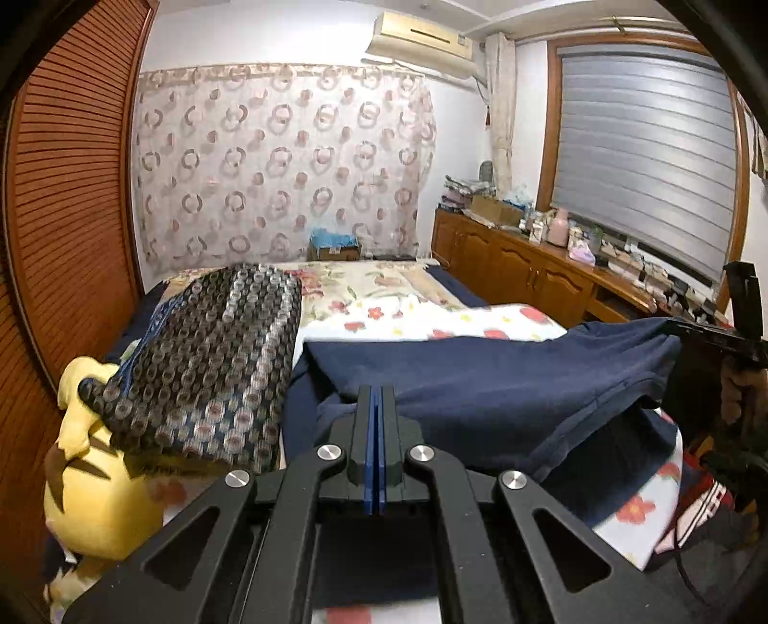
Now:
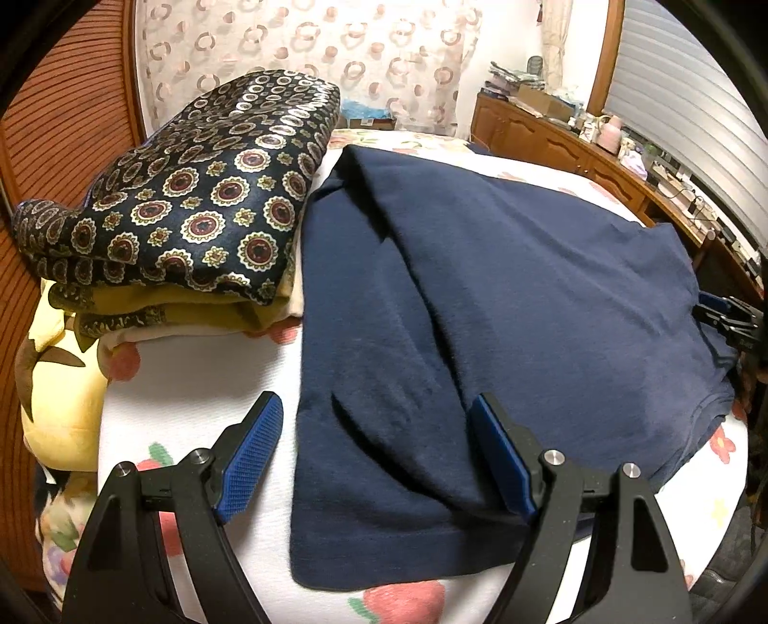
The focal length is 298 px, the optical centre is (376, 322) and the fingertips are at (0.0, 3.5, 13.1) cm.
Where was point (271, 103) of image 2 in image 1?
[252, 307]
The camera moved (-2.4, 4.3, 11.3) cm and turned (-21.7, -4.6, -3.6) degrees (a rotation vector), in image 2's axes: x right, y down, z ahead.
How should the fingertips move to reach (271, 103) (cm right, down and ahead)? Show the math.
Same point in image 1: (252, 307)
Lens distortion: too large to triangulate
Depth ≈ 19.9 cm
Right of the camera ≈ -9.3 cm
Down from the camera ≈ -19.5 cm
Offset = (right, down, depth) - fingertips = (-9.3, -19.5, 19.9) - (0.0, 3.5, 13.1) = (-9.3, -23.0, 6.8) cm
Would closing now pinch that exact spot? no
